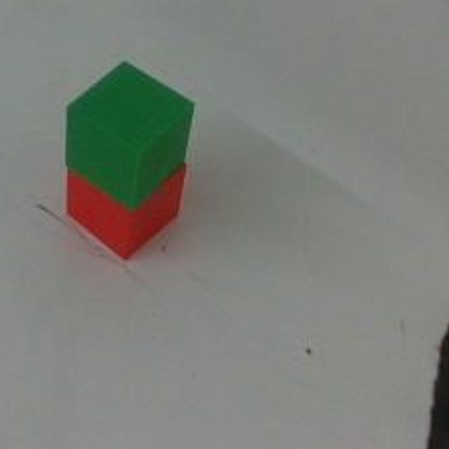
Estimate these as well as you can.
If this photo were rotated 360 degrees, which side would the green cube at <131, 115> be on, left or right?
left

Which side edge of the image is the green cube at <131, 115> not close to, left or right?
right

